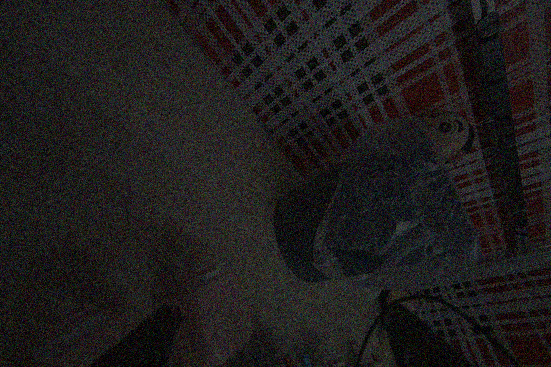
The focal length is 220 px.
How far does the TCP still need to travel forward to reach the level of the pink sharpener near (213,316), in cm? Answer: 6.1 centimetres
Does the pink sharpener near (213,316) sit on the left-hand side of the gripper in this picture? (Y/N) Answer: Y
